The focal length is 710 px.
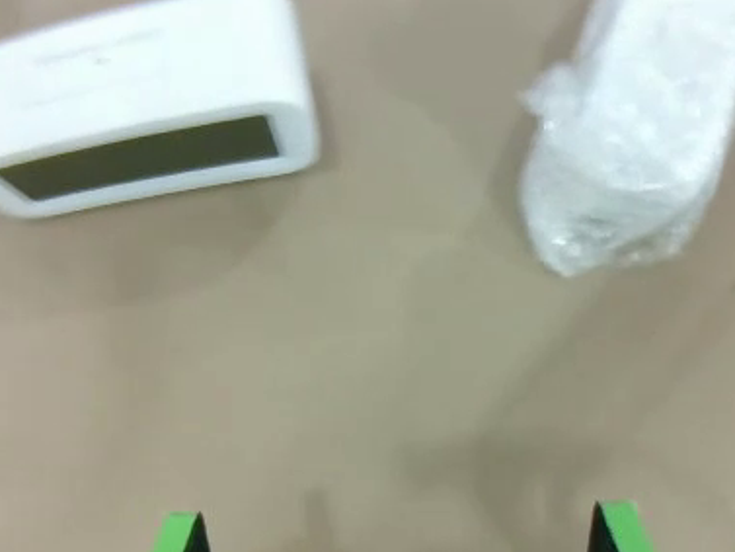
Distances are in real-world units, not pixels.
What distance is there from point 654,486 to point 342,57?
0.227 meters

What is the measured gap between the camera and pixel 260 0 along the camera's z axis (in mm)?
236

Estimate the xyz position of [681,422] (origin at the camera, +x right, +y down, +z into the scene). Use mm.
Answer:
(132, 60, 275)

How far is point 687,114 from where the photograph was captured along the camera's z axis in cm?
21.6

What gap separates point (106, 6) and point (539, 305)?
0.244 meters

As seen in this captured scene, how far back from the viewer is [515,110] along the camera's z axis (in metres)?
0.300

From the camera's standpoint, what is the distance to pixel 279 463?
275mm

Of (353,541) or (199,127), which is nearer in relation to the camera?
(199,127)

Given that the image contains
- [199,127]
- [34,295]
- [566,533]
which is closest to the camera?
[199,127]

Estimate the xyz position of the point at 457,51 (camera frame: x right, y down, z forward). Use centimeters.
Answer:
(3.9, -10.0, 30.5)

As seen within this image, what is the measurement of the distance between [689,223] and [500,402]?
0.335ft

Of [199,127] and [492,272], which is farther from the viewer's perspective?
[492,272]

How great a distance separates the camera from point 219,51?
0.230m

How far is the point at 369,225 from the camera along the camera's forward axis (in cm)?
29.2

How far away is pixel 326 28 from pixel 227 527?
219mm

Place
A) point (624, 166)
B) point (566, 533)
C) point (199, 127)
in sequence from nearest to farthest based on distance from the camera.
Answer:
point (624, 166), point (199, 127), point (566, 533)

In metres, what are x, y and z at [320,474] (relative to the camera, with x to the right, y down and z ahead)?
(-0.019, 0.079, 0.274)

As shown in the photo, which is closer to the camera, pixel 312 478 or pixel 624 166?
pixel 624 166

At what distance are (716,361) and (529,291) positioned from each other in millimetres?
89

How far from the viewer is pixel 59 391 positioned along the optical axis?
0.282 meters

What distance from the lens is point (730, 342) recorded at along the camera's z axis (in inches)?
11.04

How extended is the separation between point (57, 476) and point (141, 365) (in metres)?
0.062

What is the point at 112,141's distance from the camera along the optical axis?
0.233 metres
